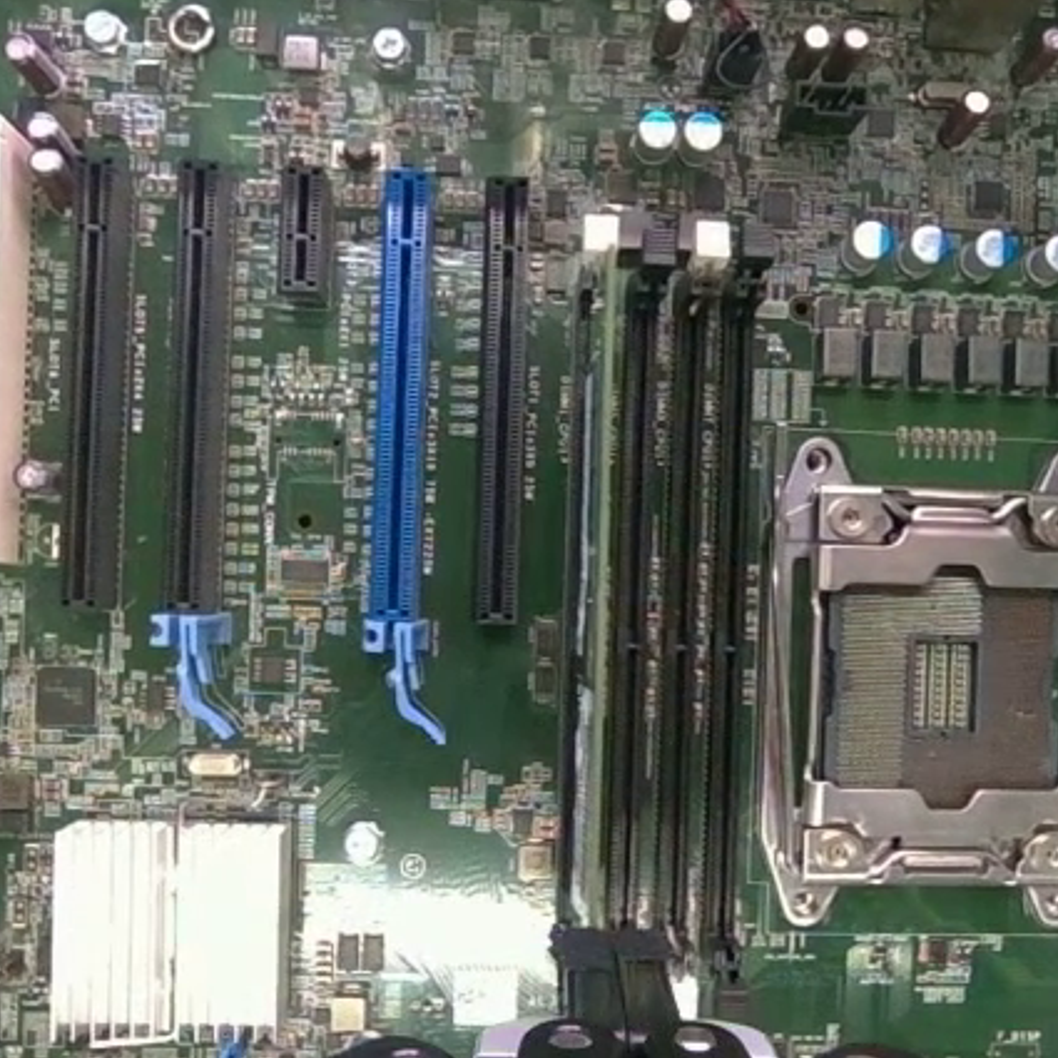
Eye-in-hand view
* **estimated width of the heatsink at pixel <170, 914>:** 5 cm
* **the motherboard at pixel <496, 471>–the heatsink at pixel <170, 914> distance:** 11 cm
